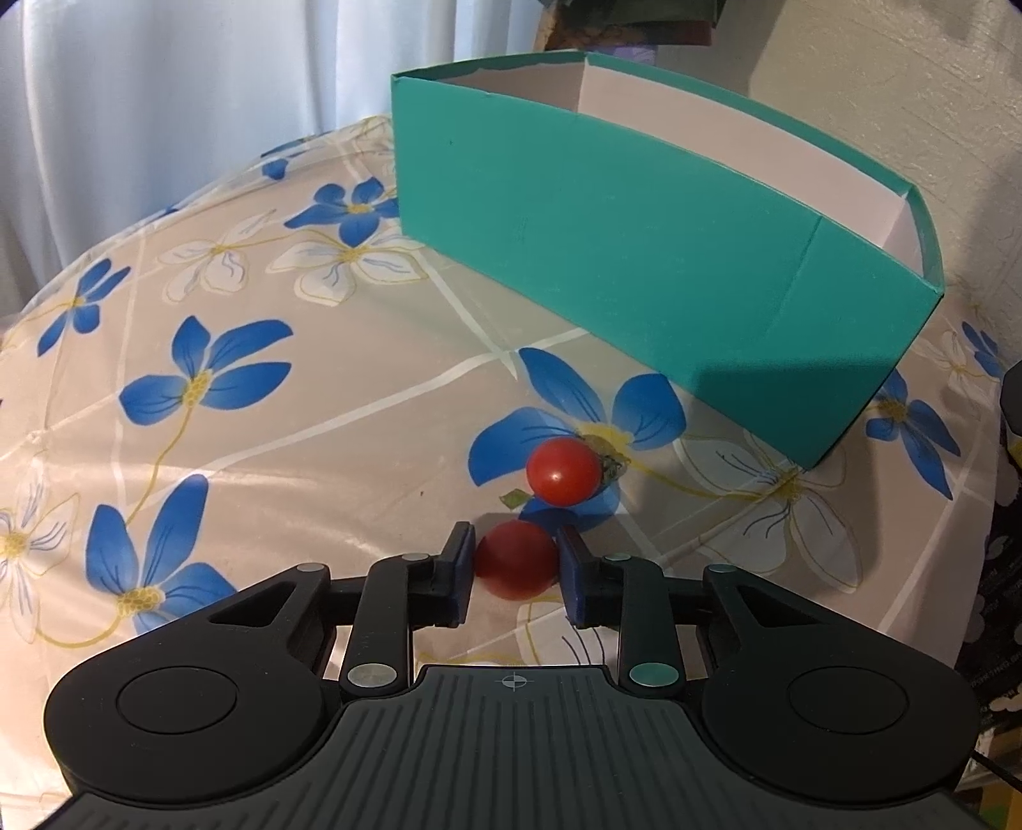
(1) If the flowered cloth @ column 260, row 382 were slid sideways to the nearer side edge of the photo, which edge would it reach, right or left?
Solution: Left
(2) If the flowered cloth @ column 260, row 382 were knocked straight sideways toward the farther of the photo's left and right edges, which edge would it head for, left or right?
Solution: Right
